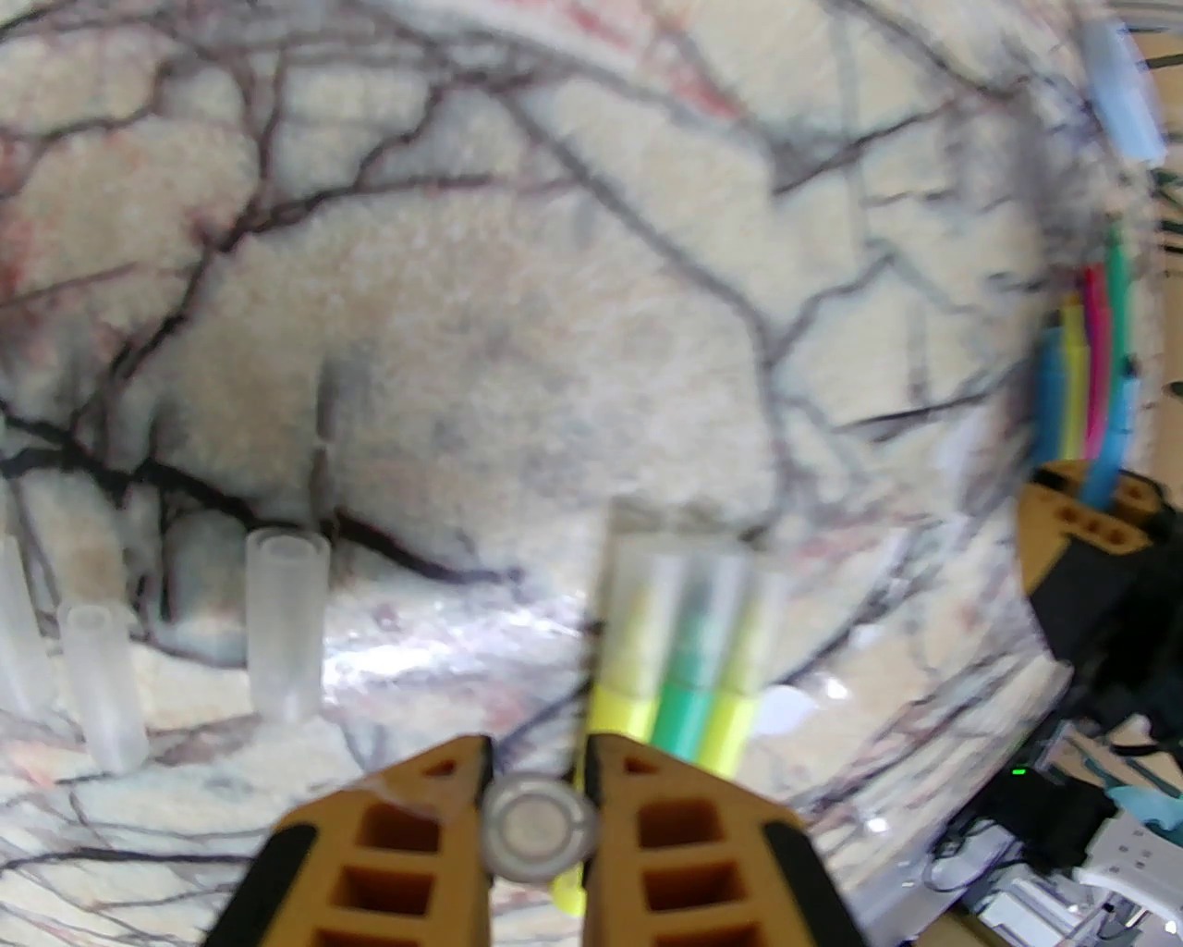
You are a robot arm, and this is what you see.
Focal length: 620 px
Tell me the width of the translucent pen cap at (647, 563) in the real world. Around 1.5 cm.
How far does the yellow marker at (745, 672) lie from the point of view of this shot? Around 14.1 cm.
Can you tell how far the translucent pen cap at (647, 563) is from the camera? Around 12.7 cm.
